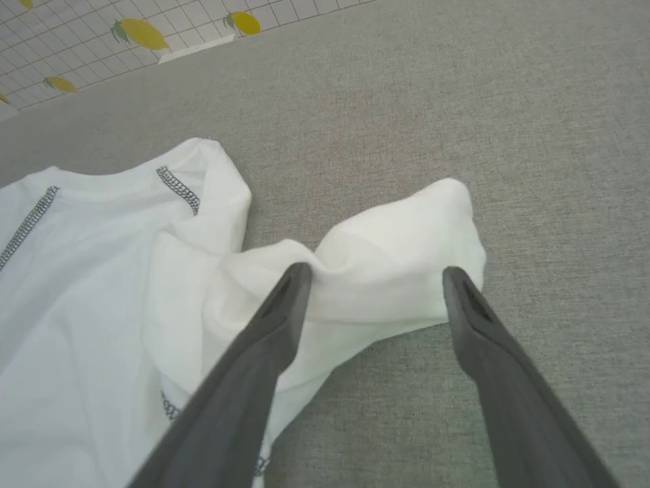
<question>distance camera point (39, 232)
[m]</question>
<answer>0.266 meters</answer>
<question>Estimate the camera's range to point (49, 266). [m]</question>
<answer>0.236 meters</answer>
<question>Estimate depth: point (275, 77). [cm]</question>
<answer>26.7 centimeters</answer>
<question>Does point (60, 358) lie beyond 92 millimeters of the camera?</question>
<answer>yes</answer>
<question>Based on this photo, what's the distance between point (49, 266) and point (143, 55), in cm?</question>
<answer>87.2 centimeters</answer>
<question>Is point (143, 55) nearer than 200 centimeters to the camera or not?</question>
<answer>yes</answer>
